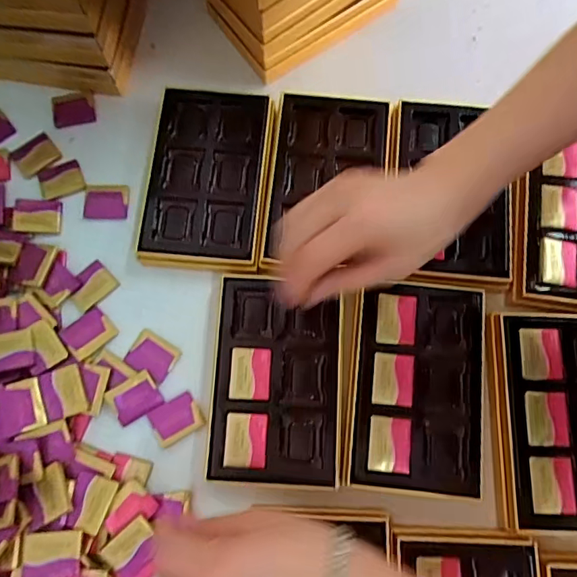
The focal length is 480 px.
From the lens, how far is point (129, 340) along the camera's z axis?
1.361 ft

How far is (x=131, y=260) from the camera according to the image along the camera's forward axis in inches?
17.18

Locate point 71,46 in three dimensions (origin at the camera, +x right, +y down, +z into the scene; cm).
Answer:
(-19.2, -21.3, 42.7)

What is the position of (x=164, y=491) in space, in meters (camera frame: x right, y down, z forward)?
(-0.099, 0.163, 0.387)

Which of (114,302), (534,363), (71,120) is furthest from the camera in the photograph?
(71,120)

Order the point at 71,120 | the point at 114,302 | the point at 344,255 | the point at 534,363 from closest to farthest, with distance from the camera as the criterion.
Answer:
1. the point at 344,255
2. the point at 534,363
3. the point at 114,302
4. the point at 71,120

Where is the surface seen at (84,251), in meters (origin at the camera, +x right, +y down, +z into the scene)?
(-0.184, -0.034, 0.437)

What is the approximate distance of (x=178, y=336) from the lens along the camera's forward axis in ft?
1.373

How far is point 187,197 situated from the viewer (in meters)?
0.424

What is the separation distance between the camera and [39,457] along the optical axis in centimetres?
36.7

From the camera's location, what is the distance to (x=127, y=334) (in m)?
0.418

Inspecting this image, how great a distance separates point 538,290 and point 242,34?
353mm

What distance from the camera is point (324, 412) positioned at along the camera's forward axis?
15.14 inches

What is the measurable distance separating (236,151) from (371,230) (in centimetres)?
20.9

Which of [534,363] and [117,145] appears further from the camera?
[117,145]

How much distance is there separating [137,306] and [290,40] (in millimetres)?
279

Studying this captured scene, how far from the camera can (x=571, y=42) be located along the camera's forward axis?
12.01 inches

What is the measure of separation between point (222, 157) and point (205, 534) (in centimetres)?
30.0

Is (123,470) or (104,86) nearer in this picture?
(123,470)

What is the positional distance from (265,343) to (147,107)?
0.262 metres

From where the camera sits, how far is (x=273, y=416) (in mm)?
377

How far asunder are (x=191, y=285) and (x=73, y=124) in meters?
0.204

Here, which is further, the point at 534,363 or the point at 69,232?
the point at 69,232
